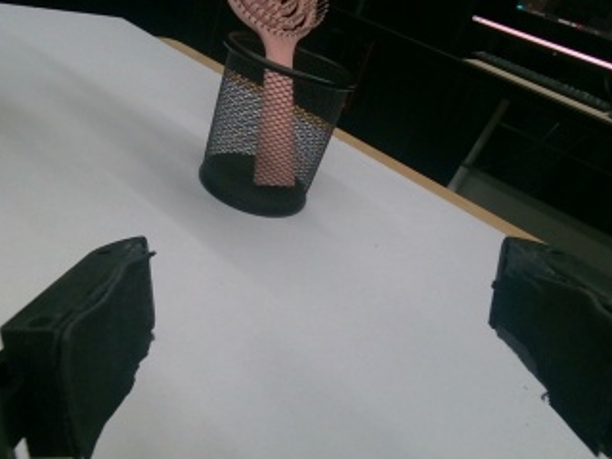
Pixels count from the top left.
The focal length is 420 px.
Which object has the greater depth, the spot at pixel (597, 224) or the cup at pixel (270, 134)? spot at pixel (597, 224)
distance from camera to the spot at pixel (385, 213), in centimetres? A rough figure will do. 36
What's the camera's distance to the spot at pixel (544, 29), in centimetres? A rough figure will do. 138
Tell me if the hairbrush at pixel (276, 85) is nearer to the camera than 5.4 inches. Nope
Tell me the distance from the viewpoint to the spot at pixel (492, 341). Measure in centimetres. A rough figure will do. 26
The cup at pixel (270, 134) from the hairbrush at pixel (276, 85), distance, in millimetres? 31
